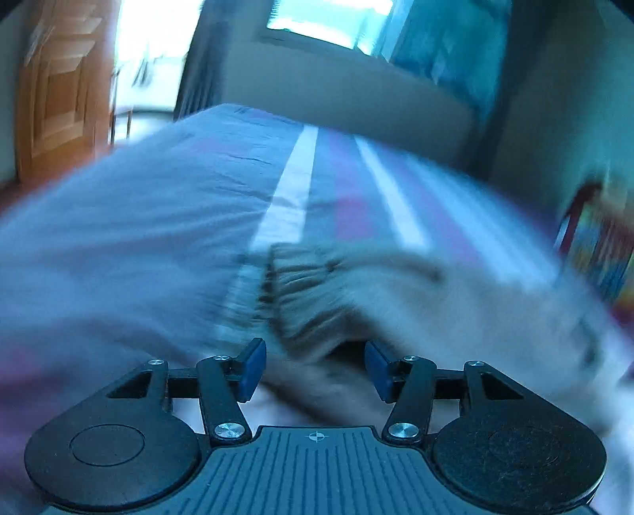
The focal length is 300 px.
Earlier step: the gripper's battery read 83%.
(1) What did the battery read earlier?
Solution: The battery read 83% earlier.
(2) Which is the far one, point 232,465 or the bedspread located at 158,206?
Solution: the bedspread located at 158,206
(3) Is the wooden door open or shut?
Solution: The wooden door is open.
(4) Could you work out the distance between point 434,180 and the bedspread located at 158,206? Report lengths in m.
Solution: 0.816 m
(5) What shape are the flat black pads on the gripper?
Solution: Rounded, like discs
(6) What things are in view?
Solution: A bed with a striped cover, a crumpled grey cloth, a wooden door, a window, curtains and a gripper are in view.
